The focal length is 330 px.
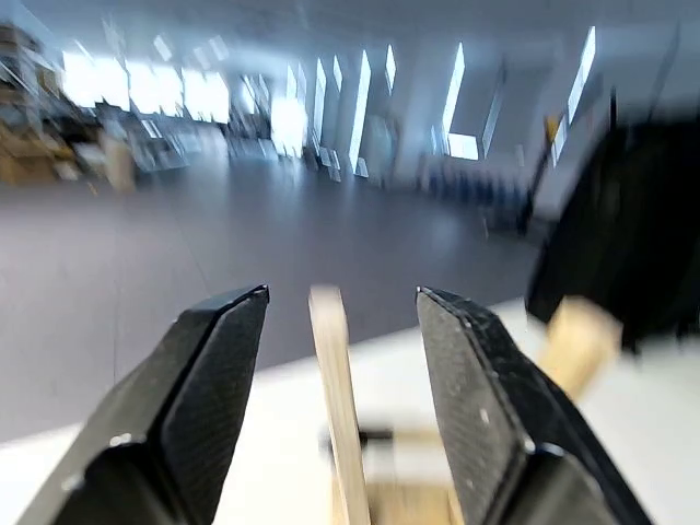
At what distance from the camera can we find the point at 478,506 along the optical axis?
0.200ft

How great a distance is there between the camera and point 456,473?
0.231ft

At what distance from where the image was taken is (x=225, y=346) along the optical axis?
0.235 feet

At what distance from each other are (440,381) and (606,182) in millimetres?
643

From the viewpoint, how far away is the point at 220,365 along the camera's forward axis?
0.069 meters

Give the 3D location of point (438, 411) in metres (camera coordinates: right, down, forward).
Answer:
(0.022, 0.033, 0.084)

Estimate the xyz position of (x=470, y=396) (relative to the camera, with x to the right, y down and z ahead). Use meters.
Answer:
(0.023, 0.022, 0.064)

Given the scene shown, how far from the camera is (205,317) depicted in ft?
0.236

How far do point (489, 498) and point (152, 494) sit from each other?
5.6 cm

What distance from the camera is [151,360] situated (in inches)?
2.45

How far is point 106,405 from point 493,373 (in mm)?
66

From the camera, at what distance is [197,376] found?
6.0 cm

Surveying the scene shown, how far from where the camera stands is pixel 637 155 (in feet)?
1.660

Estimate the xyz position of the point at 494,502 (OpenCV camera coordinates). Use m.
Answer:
(0.025, 0.038, 0.057)

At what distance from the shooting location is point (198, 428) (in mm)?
60
